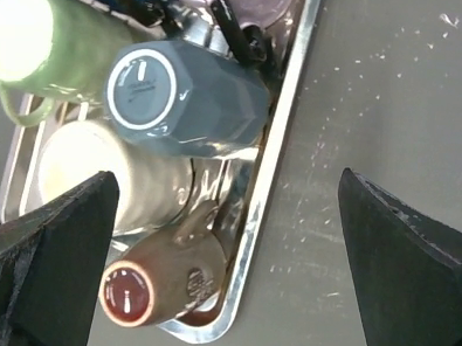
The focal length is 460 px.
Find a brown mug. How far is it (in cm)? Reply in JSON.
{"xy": [171, 272], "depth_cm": 29.8}
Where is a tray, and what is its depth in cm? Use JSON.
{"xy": [241, 180], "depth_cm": 35.8}
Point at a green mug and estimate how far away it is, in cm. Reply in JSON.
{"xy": [50, 46], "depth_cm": 32.7}
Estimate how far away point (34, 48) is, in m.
0.333
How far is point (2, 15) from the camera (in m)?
0.348
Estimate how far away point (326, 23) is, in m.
0.345
